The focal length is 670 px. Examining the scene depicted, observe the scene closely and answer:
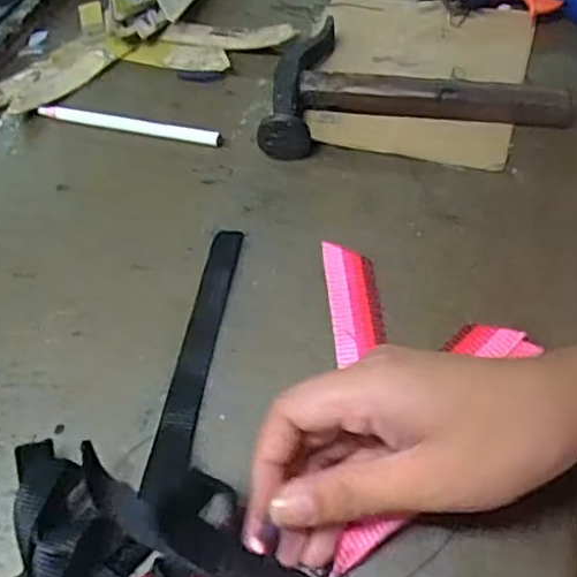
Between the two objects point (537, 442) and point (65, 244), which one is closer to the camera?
point (537, 442)

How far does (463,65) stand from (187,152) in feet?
0.66

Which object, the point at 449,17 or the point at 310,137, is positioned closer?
the point at 310,137

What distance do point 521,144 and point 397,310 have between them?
14.1 cm

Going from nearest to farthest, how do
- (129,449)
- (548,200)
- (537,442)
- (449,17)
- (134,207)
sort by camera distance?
(537,442) < (129,449) < (548,200) < (134,207) < (449,17)

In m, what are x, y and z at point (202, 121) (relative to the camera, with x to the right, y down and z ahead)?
(-0.059, -0.113, 0.446)

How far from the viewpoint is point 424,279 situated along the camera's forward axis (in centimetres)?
36.0

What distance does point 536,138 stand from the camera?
1.311 feet

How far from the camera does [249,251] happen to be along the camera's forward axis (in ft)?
1.26

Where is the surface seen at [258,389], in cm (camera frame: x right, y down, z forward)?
(-1.4, 4.9, 33.6)

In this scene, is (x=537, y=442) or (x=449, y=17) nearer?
(x=537, y=442)

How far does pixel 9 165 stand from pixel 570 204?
36.1 cm

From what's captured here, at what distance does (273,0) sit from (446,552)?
0.42 metres

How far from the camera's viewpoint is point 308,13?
50.8cm

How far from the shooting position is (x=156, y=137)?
44.5cm

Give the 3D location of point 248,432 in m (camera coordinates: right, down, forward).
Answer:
(-0.018, 0.067, 0.325)

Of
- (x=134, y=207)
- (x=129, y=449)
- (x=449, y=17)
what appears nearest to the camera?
(x=129, y=449)

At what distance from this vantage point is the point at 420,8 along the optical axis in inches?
18.94

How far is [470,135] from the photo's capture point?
40.6cm

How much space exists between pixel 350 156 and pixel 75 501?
0.24m

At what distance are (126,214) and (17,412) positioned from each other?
0.426 ft

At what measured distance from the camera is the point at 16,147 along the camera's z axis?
18.18 inches

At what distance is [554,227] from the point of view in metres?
0.37
